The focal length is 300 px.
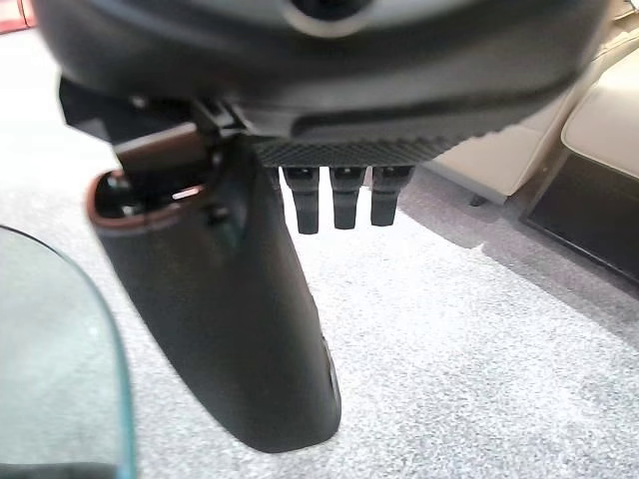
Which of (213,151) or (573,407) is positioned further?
(573,407)

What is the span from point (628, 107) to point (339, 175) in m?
0.607

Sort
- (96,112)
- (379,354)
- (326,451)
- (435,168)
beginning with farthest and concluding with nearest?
(435,168), (379,354), (326,451), (96,112)

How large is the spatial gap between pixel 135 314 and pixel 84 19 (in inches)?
25.39

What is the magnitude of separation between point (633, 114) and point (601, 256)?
292 mm

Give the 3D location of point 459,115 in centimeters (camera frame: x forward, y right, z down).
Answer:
(5.4, 2.5, -2.4)

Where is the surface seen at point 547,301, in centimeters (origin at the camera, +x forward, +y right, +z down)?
(55.1, 41.9, 9.7)

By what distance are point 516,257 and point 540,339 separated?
191 mm

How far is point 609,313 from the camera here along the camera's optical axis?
527mm

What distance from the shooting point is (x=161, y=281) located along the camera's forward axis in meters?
0.060

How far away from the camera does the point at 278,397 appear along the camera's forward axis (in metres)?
0.084

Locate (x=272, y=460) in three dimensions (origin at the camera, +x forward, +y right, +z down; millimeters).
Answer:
(407, -63, 286)

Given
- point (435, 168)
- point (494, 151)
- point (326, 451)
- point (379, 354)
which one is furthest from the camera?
point (435, 168)

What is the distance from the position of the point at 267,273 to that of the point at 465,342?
0.528 m

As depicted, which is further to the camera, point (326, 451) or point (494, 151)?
point (494, 151)

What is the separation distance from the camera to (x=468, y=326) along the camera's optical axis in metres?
0.524

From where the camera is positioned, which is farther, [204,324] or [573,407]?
[573,407]

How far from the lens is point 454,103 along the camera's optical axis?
0.052 metres

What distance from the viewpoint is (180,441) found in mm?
431

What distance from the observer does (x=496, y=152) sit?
61.8 cm

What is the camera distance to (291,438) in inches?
3.70

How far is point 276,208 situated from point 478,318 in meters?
0.565

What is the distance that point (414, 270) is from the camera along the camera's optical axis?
2.039 ft
